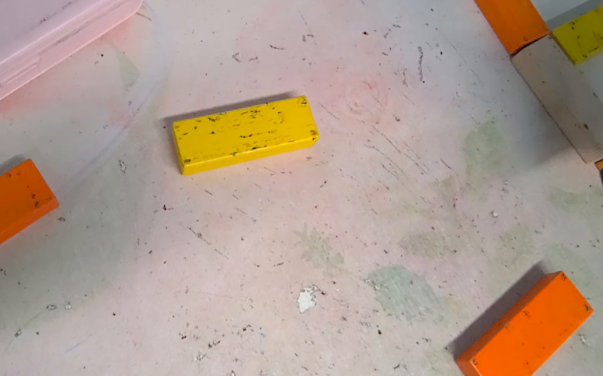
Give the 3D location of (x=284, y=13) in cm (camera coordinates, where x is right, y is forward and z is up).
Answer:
(-1.5, 34.1, 11.7)

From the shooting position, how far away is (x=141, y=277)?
10.29 inches

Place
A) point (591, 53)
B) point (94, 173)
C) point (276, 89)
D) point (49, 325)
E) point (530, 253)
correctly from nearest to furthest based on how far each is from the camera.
1. point (49, 325)
2. point (94, 173)
3. point (276, 89)
4. point (530, 253)
5. point (591, 53)

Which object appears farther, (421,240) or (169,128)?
(421,240)

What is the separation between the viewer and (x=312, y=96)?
328 millimetres

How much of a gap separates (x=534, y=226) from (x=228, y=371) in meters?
0.224

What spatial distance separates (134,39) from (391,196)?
19.5cm

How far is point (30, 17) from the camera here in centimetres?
25.3

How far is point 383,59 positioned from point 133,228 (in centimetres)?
20.8

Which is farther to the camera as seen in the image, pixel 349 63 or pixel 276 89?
pixel 349 63

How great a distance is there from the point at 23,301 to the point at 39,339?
0.021 m

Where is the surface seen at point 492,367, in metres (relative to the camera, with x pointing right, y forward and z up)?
(0.106, 0.297, -0.096)

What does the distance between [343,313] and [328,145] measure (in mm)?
100

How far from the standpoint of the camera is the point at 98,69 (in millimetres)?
287

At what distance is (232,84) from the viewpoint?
31.2 centimetres

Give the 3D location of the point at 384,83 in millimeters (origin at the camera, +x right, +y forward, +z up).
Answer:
(54, 348, 68)

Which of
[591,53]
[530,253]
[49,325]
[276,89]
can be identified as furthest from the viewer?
[591,53]

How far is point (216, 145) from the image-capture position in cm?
28.4

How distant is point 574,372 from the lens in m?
0.329

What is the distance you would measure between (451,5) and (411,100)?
3.52 inches

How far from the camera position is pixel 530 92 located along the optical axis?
1.256ft

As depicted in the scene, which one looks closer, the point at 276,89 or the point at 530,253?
the point at 276,89

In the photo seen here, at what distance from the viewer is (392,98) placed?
0.346 m
